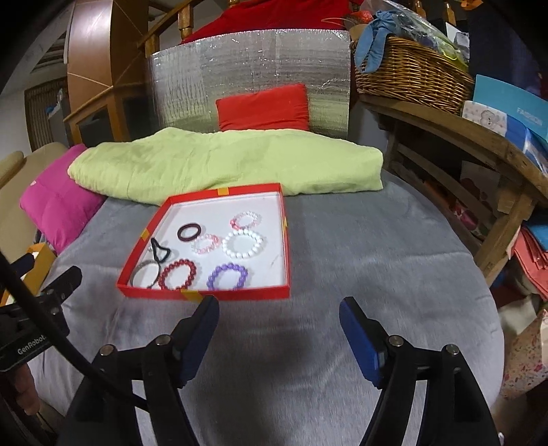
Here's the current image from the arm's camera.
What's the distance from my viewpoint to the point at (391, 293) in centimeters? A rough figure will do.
26
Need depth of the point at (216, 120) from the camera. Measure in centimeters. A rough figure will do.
89
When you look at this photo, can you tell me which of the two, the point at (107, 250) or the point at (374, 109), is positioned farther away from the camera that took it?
point at (374, 109)
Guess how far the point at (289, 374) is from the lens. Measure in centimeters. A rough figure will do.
19
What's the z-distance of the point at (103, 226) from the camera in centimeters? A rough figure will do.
42
